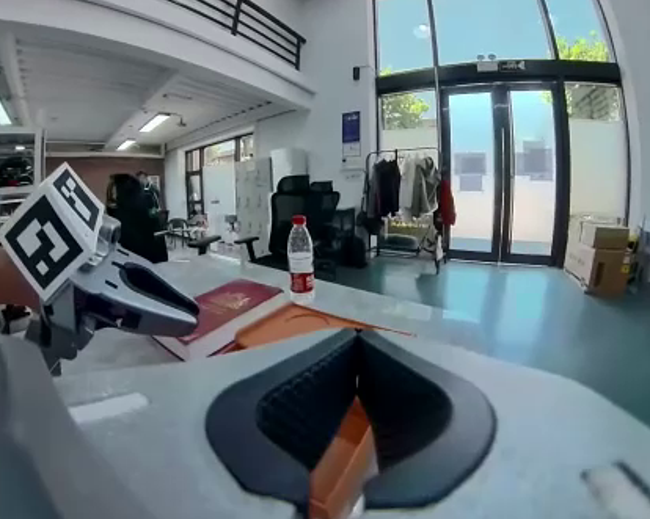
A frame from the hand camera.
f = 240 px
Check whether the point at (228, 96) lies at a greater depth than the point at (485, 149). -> Yes.
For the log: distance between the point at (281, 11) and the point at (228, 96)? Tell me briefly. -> Close to 1.70 metres.
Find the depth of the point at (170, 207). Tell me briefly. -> 6.09 metres or so.
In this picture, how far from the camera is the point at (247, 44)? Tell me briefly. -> Looks like 2.13 metres.
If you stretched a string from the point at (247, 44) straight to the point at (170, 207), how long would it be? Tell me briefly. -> My estimate is 5.31 metres.
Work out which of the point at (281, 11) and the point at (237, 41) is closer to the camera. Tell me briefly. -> It looks like the point at (237, 41) is nearer.
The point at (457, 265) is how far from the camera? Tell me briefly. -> The depth is 2.78 metres.
